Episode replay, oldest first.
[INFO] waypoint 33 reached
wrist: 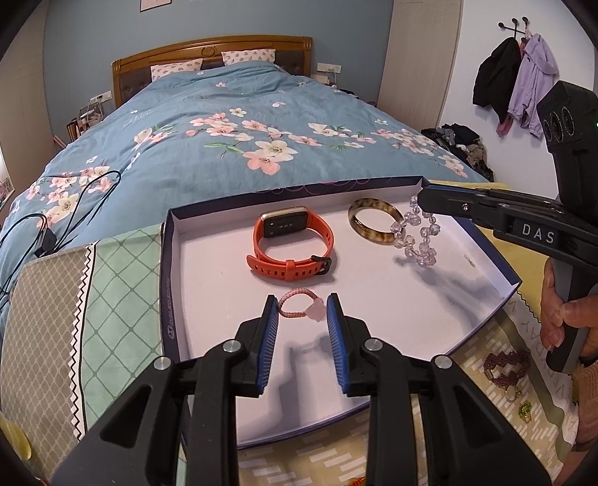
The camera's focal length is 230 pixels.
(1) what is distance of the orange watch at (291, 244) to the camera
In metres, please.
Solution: 0.205
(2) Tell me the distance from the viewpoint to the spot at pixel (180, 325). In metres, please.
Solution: 0.137
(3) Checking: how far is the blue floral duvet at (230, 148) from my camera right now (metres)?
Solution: 0.435
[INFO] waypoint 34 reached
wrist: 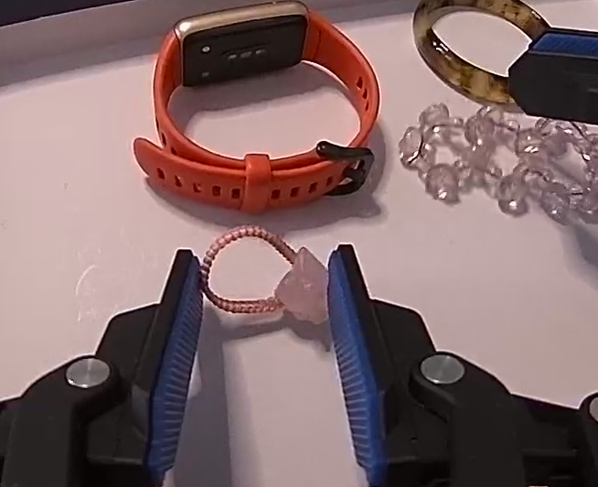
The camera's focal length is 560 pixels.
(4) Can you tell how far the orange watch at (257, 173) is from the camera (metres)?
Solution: 0.138
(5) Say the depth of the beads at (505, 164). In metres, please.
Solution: 0.174
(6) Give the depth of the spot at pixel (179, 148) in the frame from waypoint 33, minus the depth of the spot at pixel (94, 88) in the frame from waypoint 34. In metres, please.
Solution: 0.254
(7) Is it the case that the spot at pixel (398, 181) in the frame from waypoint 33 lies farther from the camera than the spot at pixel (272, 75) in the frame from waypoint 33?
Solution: no
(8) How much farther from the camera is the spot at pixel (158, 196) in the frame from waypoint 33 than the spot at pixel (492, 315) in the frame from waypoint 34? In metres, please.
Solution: 0.187
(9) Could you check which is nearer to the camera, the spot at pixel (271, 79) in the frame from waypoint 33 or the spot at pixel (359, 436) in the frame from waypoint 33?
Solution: spot at pixel (359, 436) in the frame from waypoint 33
